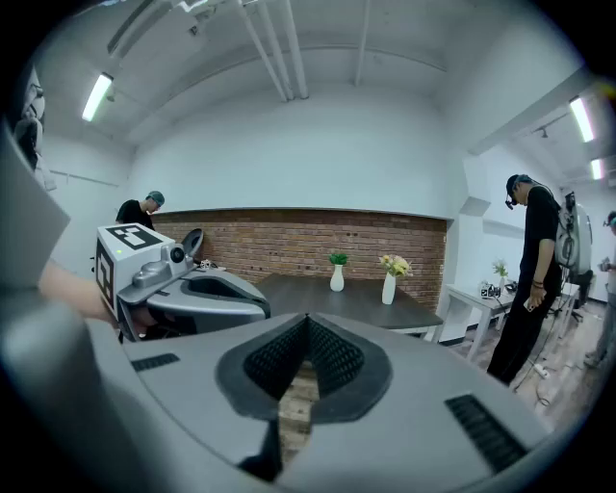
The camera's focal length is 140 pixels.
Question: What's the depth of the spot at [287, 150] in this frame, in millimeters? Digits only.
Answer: 1301

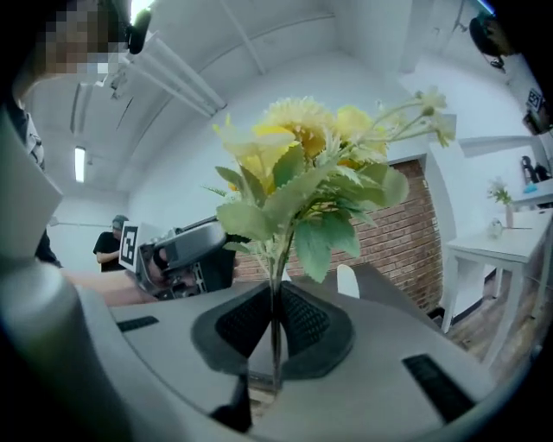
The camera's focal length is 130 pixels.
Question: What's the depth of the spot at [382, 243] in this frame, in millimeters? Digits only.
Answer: 800

